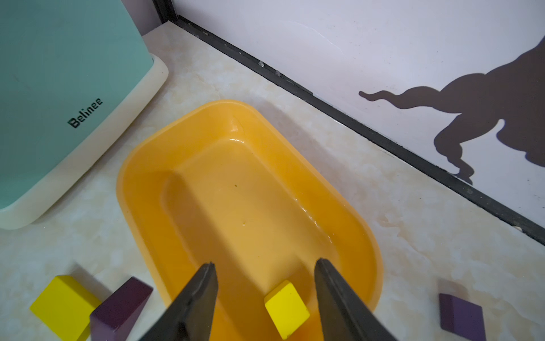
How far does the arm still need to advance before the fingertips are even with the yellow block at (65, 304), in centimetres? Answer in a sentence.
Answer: Depth-wise, along the approach, the yellow block at (65, 304) lies in front of the fingers by 4.4 centimetres.
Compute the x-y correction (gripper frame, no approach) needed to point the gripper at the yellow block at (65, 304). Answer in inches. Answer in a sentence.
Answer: To line the gripper up with the yellow block at (65, 304) in its own frame, it should move 7.7 inches to the left and 4.3 inches down.
